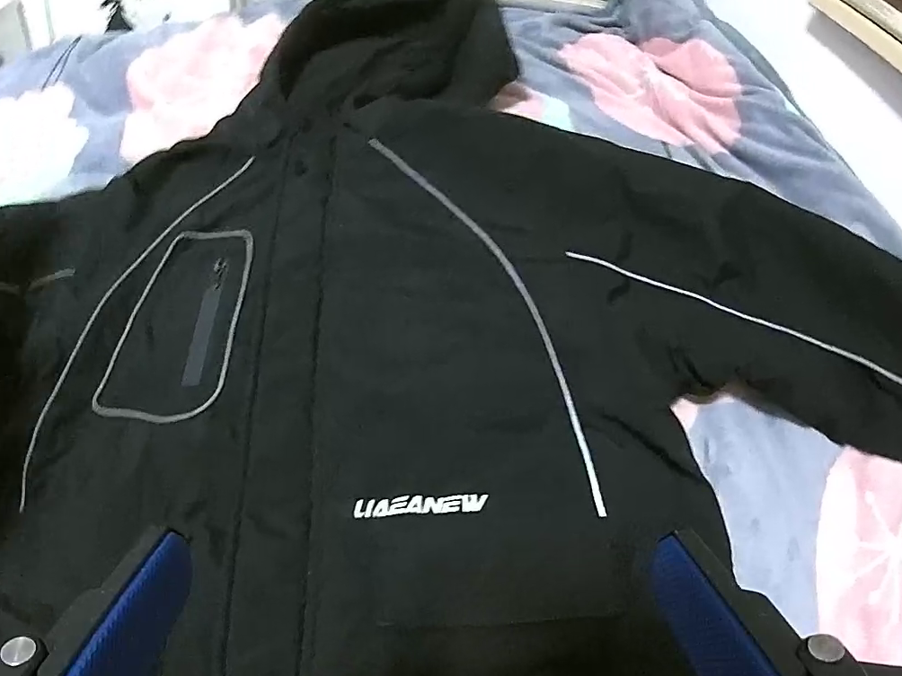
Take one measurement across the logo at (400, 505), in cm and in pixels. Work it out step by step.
True span ≈ 7.5 cm
Opposite edges: (353, 509), (486, 500)
Span in pixels = √((486 − 353)² + (509 − 500)²) = 133 px
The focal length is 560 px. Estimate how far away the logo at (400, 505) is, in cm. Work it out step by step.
Distance from the camera = focal length × true span / span in pixels = 560 × 7.5 / 133 = 31.6 cm
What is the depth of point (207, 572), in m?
0.277
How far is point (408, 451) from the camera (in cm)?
32.2
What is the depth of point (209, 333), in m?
0.368
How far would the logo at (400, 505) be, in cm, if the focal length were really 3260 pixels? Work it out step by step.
Distance from the camera = focal length × true span / span in pixels = 3260 × 7.5 / 133 = 183.8 cm
